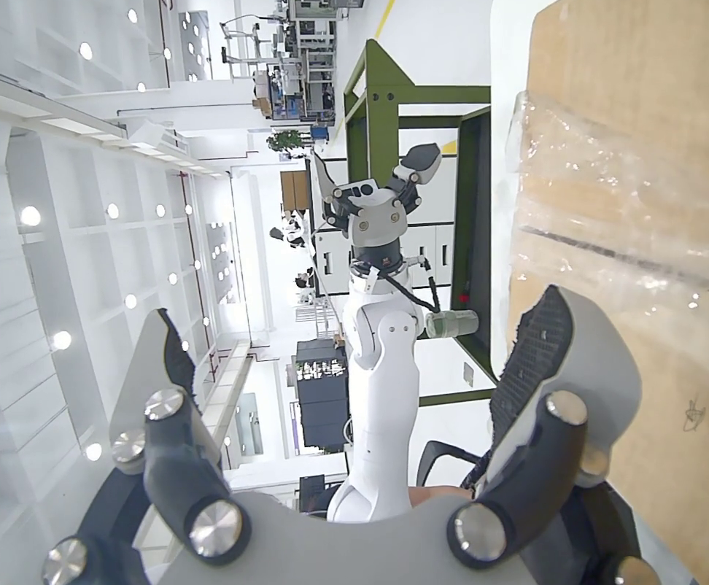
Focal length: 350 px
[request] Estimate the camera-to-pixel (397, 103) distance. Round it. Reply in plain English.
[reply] Approximately 2 feet.
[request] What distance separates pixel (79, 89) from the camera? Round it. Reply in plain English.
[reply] It's about 14 feet away.
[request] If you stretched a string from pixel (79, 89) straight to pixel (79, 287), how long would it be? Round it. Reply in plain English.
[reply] I get 9 feet.
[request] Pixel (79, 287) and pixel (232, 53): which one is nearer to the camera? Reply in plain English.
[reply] That's pixel (79, 287).
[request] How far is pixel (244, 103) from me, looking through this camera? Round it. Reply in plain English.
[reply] That's 17 feet.
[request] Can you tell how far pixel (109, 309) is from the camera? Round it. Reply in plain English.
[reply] Looks like 16 feet.
